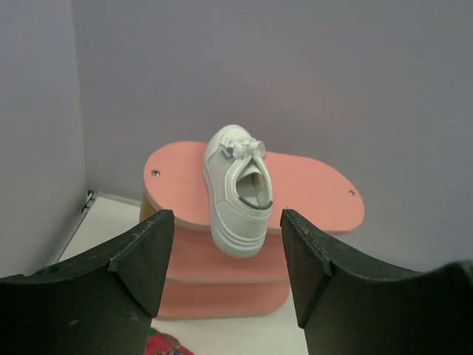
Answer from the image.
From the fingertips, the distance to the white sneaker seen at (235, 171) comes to 22 centimetres.
